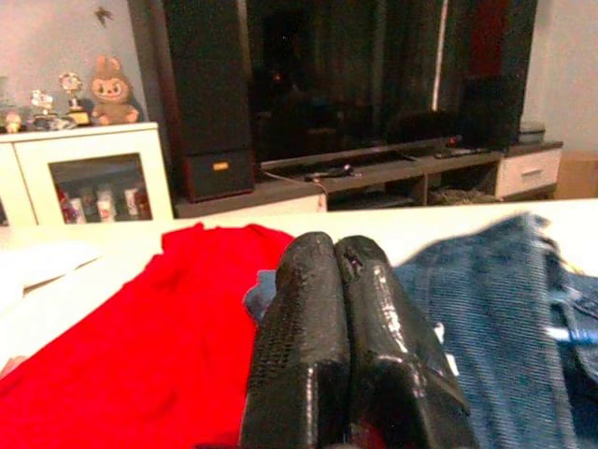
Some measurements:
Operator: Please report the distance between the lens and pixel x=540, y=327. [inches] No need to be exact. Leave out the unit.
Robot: 5
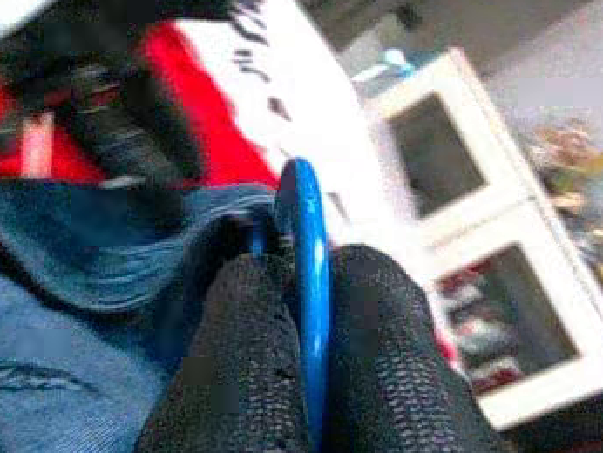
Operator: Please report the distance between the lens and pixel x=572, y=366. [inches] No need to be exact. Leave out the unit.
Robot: 50
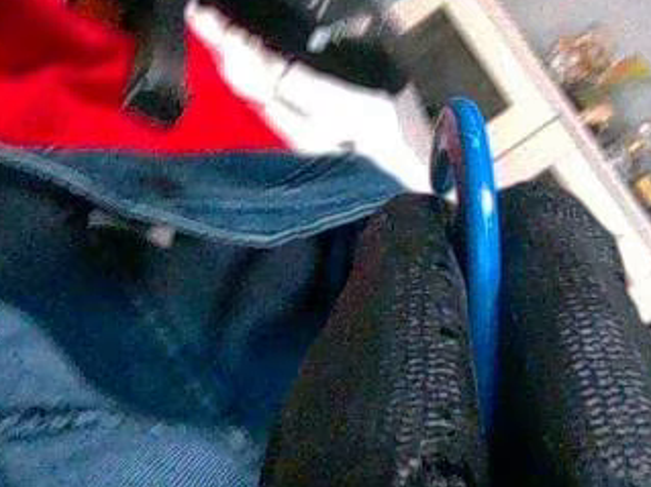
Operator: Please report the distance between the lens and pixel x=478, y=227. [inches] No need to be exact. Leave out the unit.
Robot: 3
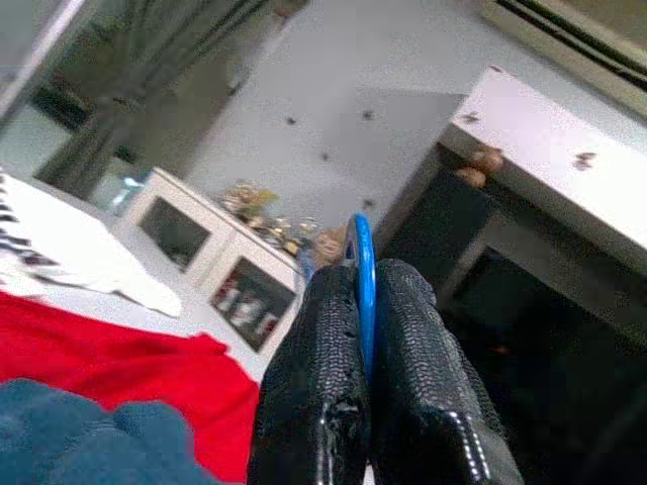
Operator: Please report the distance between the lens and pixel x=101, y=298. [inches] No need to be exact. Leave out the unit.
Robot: 26
